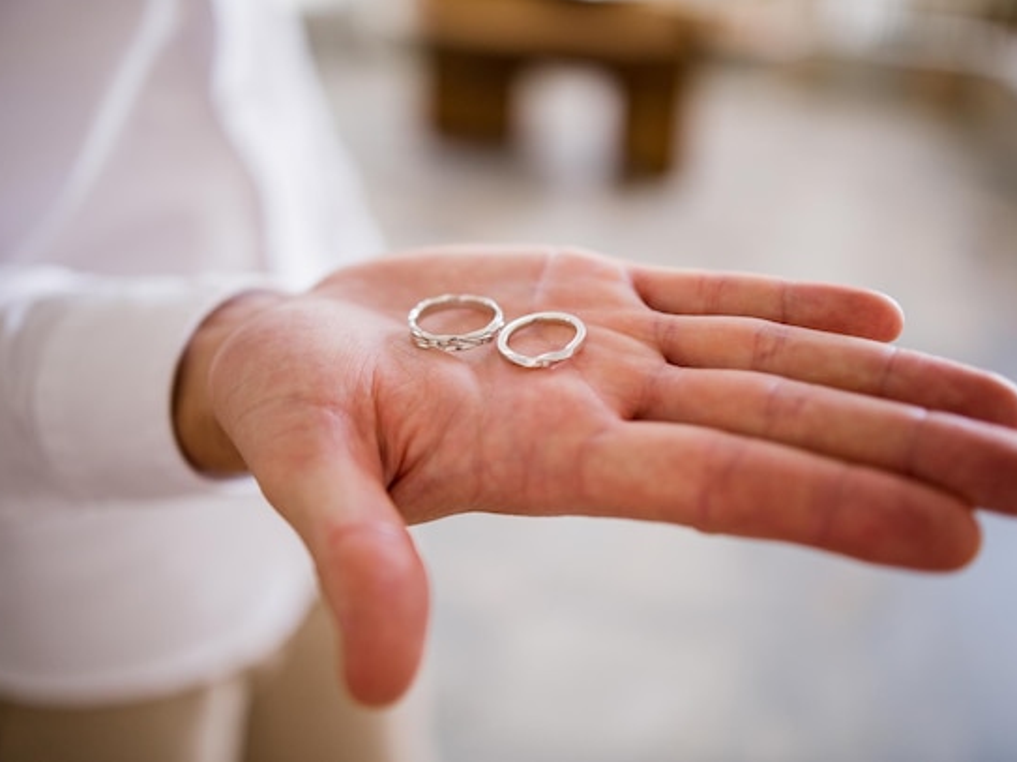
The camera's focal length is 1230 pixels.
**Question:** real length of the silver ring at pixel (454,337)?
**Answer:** ~0.022 m

